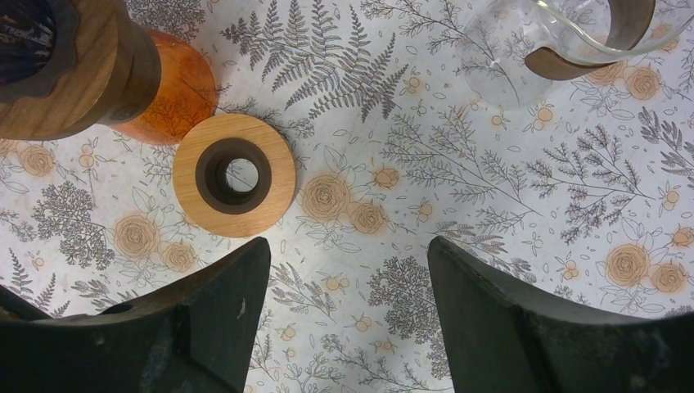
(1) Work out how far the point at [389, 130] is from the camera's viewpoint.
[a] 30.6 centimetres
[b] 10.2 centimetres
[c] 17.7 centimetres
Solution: a
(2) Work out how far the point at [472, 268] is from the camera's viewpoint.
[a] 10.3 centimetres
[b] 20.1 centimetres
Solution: a
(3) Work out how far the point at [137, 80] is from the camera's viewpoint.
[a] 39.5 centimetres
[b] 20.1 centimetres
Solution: b
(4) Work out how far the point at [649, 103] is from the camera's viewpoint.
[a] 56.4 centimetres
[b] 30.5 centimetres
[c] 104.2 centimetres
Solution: b
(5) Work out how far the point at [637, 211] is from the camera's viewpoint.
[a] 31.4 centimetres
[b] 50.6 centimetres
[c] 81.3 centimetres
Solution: a
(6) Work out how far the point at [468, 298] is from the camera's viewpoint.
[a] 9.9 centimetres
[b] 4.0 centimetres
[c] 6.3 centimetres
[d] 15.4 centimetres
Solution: a
